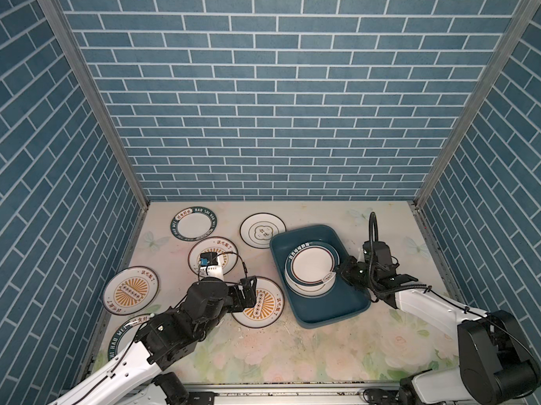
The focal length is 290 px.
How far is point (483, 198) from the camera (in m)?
0.909
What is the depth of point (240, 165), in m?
1.147
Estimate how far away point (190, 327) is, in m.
0.529
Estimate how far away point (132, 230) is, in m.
1.209
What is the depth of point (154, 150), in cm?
110.1
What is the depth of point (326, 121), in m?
1.003
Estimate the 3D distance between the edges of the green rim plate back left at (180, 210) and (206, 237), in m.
0.173
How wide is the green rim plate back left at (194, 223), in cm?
18.1
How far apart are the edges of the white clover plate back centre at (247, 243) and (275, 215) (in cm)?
16.8
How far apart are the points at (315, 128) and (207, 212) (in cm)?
54.4
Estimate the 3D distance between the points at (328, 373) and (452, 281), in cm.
59.9
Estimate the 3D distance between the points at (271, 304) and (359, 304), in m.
0.281
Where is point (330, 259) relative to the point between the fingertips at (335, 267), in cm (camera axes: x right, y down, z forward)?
-0.7, -2.3, 4.1
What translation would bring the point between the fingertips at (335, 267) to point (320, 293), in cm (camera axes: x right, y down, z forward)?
-4.4, 8.6, 2.0
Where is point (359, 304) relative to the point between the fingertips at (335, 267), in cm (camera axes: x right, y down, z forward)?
7.8, 12.0, 0.9
